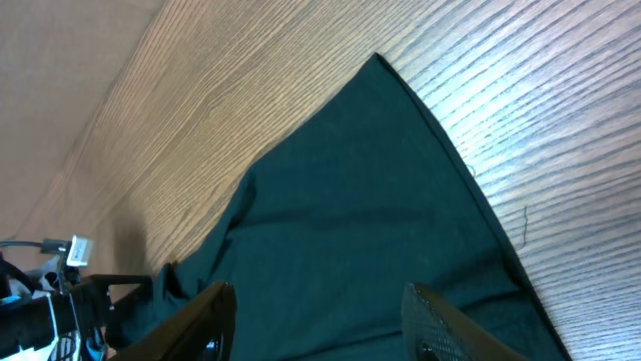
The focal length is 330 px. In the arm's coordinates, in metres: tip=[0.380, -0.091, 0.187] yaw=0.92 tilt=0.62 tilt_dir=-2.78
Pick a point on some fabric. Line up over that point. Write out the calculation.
Fabric: at (359, 217)
Going straight down, the gripper lands at: (444, 200)
Gap right in the picture: about -0.075 m
Gap up in the picture: about -0.023 m
Picture right, in the arm's axes = (cos(yaw), sin(yaw)) = (cos(0.92), sin(0.92)) = (0.606, 0.796)
Picture up, in the arm's axes = (-sin(yaw), cos(yaw)) = (-0.796, 0.606)
Move = gap right * picture right + gap up * picture up = -0.075 * (0.606, 0.796) + (-0.023) * (-0.796, 0.606) = (-0.027, -0.074) m
Goal = tip + move = (0.380, -0.091) + (-0.027, -0.074) = (0.353, -0.165) m
Distance to move = sqrt((-0.027)^2 + (-0.074)^2) = 0.079 m
Lined up before the move (within 0.02 m)? 0.079 >= 0.02, so no
